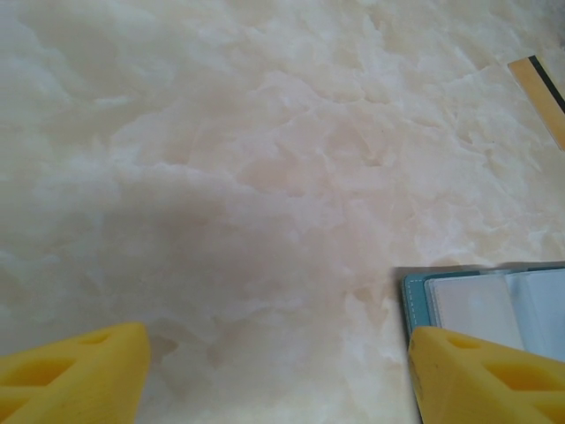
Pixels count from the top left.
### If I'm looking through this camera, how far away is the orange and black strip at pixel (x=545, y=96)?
Looking through the camera, the orange and black strip at pixel (x=545, y=96) is about 295 mm away.

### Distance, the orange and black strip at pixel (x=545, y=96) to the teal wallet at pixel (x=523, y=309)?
The distance of the orange and black strip at pixel (x=545, y=96) from the teal wallet at pixel (x=523, y=309) is about 206 mm.

